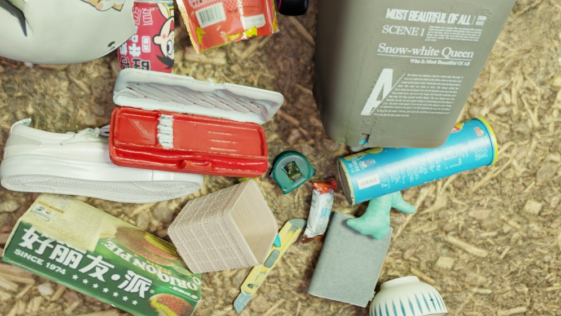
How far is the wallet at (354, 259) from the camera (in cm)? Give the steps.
Edges: (352, 216), (326, 299)
Real size across the line of sight ≈ 13.1 cm
Size in pixels = √((352 − 326)² + (299 − 216)²) = 87 px
Focal length ≈ 520 px
Distance from the camera = focal length × real size / size in pixels = 520 × 13.1 / 87 = 78.3 cm
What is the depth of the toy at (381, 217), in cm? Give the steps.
Edges: (353, 229), (399, 191)
Real size across the line of sight ≈ 8.8 cm
Size in pixels = √((399 − 353)² + (229 − 191)²) = 60 px
Distance from the camera = focal length × real size / size in pixels = 520 × 8.8 / 60 = 76.3 cm
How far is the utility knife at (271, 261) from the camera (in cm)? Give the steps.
Edges: (300, 218), (233, 307)
Real size across the line of sight ≈ 16.8 cm
Size in pixels = √((300 − 233)² + (307 − 218)²) = 111 px
Distance from the camera = focal length × real size / size in pixels = 520 × 16.8 / 111 = 78.7 cm
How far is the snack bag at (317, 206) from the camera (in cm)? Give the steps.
Edges: (326, 177), (313, 240)
Real size across the line of sight ≈ 9.3 cm
Size in pixels = √((326 − 313)² + (240 − 177)²) = 64 px
Distance from the camera = focal length × real size / size in pixels = 520 × 9.3 / 64 = 75.6 cm
